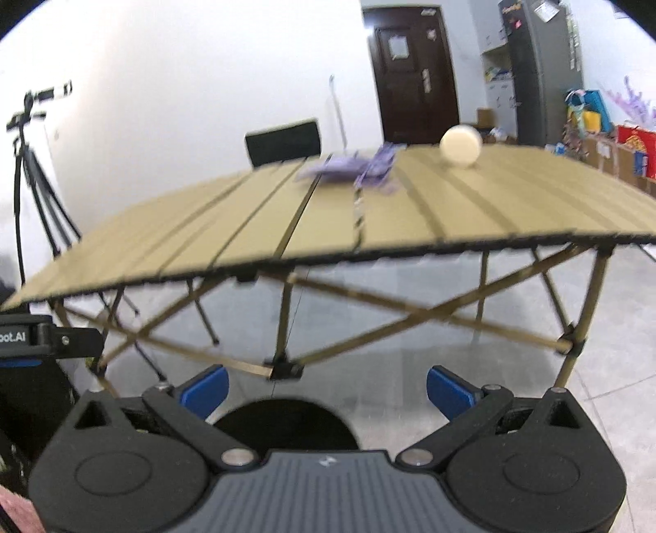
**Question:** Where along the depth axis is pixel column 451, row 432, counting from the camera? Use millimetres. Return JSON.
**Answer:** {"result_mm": 66}

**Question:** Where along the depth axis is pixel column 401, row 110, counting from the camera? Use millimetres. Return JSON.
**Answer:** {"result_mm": 3378}

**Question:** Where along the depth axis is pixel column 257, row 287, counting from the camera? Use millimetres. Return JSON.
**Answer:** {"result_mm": 1229}

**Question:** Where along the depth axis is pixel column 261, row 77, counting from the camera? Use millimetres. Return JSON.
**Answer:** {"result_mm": 1484}

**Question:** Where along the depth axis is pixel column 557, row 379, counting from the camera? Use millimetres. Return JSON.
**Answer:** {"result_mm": 349}

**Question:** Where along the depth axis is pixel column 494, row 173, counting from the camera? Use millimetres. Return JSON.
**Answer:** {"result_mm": 352}

